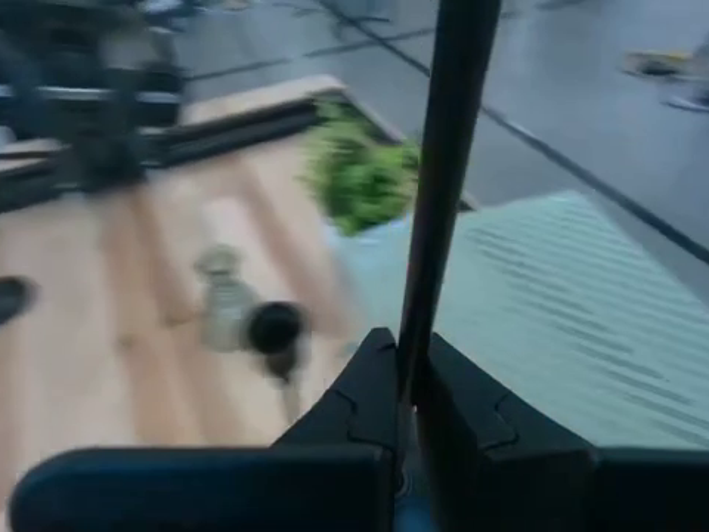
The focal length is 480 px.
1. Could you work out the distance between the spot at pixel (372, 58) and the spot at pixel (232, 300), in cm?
295.3 cm
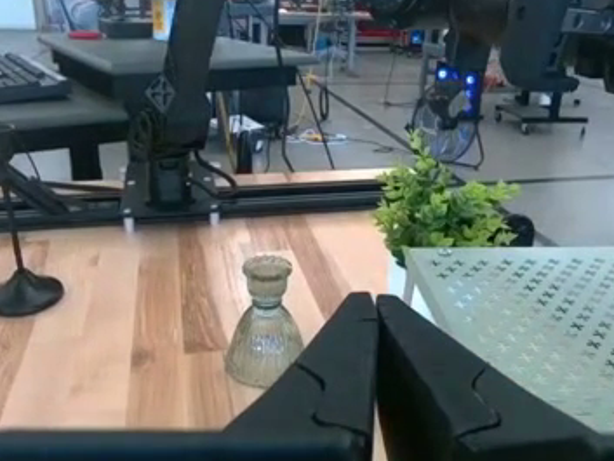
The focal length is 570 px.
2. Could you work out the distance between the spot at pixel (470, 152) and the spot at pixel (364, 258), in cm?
349.1 cm
